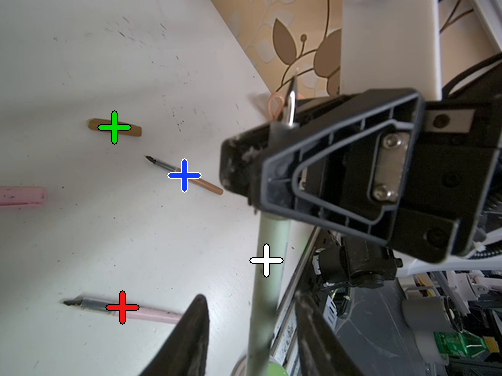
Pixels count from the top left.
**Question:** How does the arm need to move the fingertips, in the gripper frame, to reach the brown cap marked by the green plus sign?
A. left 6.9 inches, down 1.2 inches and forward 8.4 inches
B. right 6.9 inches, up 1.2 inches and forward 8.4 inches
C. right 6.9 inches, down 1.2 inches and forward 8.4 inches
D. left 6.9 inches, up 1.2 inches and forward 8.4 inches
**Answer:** D

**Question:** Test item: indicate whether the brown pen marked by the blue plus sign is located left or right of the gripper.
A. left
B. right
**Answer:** A

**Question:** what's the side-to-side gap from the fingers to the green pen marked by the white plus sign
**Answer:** right 0.2 inches

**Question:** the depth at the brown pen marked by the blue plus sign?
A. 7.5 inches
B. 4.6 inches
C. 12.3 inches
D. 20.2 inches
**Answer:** C

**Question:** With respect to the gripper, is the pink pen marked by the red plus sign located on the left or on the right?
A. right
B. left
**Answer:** B

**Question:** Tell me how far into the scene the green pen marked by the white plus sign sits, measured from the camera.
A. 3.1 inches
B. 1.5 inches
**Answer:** A

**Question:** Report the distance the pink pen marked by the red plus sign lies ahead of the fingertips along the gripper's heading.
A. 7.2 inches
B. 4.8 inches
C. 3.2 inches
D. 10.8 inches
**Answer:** C

